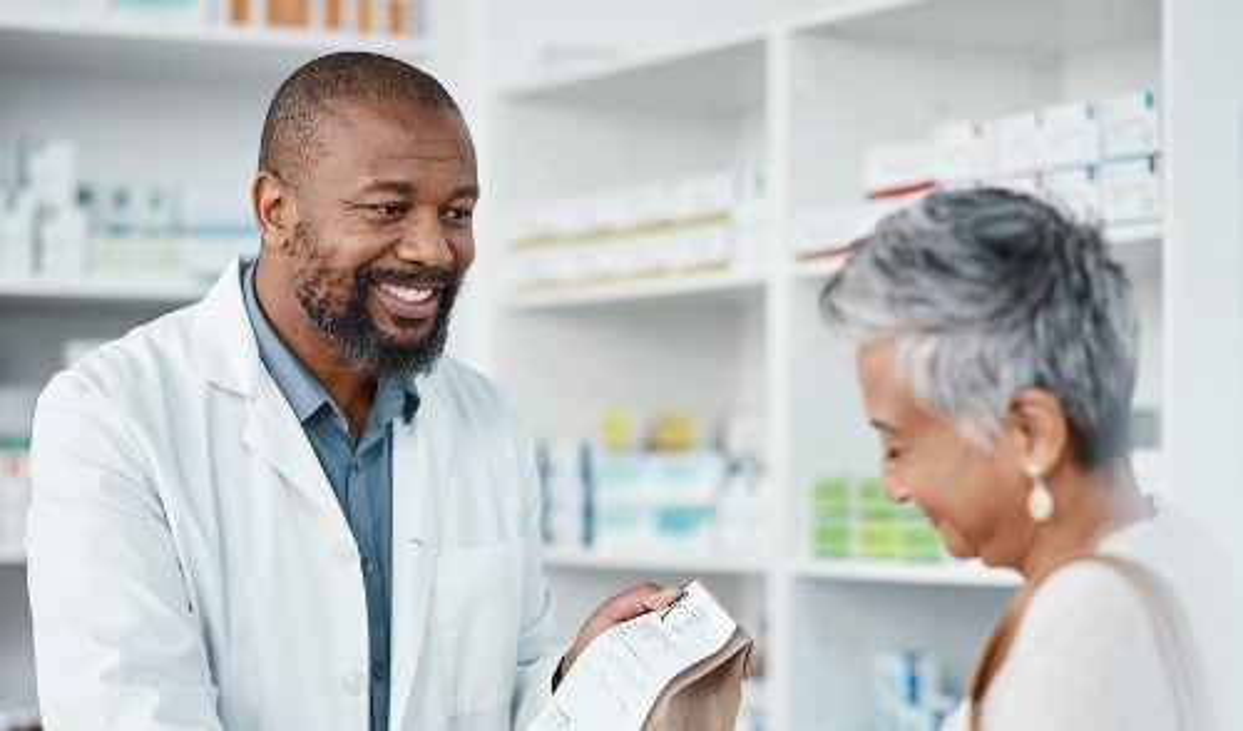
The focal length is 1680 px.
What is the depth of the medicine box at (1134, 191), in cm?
268.8
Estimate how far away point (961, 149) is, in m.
2.94
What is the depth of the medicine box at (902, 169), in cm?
304.7
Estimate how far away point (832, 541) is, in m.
3.18
